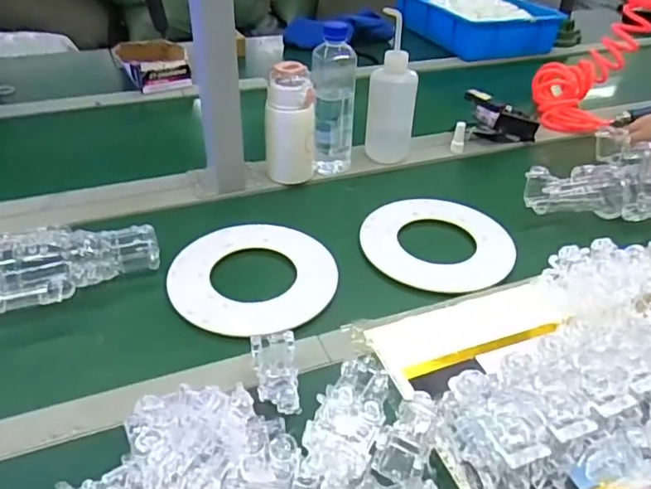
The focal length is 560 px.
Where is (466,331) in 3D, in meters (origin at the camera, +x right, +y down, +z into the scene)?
(0.148, 0.091, 0.585)

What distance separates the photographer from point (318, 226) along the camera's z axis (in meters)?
0.856

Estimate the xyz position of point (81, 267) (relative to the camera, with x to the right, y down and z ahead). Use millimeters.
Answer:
(-268, 25, 614)

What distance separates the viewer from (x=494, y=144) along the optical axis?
96.4 cm

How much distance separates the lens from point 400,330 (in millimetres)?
593

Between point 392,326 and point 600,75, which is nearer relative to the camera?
point 392,326

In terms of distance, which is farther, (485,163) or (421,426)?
(485,163)

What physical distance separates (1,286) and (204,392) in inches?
11.15

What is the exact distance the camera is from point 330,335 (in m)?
0.585

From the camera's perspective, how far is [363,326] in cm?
59.6

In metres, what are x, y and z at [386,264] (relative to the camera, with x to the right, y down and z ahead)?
(0.076, 0.025, 0.696)

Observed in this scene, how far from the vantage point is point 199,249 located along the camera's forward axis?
0.689 meters

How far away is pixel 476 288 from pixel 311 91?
345 millimetres

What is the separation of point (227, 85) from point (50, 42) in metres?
1.179

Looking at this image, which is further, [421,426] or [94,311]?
[94,311]

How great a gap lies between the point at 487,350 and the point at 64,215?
56.3 cm

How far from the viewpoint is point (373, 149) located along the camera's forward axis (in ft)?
2.899

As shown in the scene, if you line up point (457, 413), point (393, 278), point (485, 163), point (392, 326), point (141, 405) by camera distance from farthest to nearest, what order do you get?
point (485, 163) → point (393, 278) → point (392, 326) → point (457, 413) → point (141, 405)

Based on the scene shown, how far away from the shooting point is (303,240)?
71.1cm

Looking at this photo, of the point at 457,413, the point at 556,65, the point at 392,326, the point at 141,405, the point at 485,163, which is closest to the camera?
the point at 141,405

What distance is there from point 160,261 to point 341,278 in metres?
0.216

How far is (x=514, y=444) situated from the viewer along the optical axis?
1.300 feet

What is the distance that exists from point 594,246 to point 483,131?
42.3 cm
